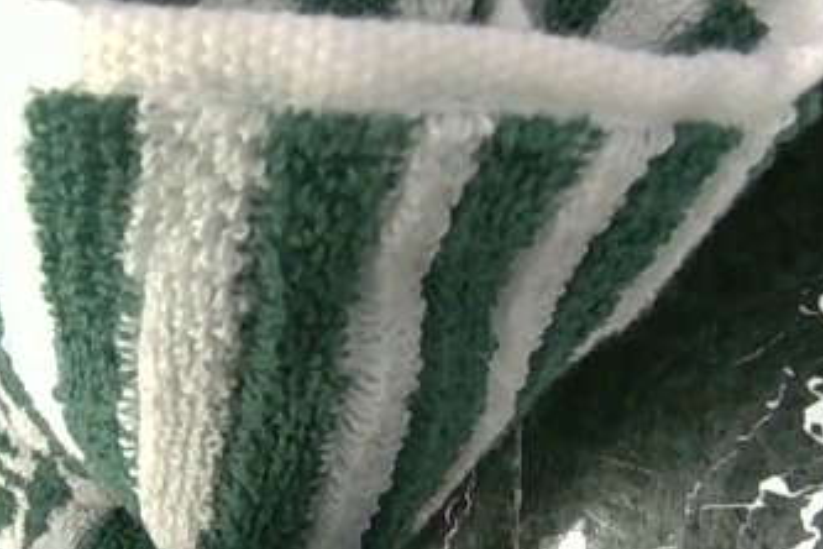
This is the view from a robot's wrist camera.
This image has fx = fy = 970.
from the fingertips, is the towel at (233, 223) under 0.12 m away yes
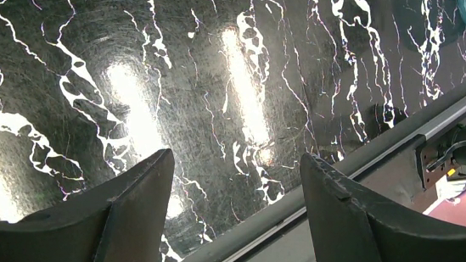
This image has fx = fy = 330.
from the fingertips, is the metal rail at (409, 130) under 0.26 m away no
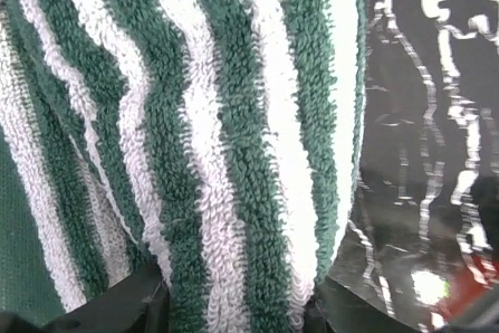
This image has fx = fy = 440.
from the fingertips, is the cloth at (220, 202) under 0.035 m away no
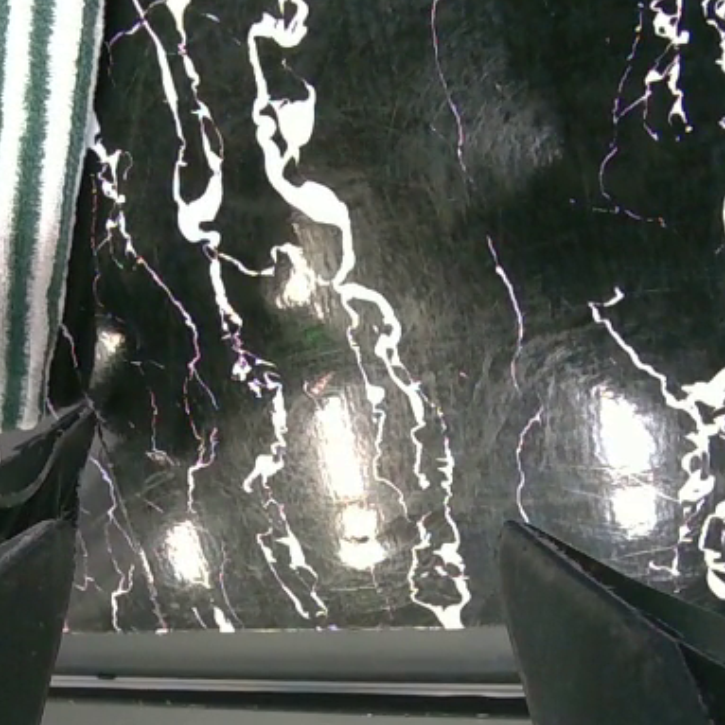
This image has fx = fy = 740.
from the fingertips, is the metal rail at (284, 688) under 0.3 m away yes
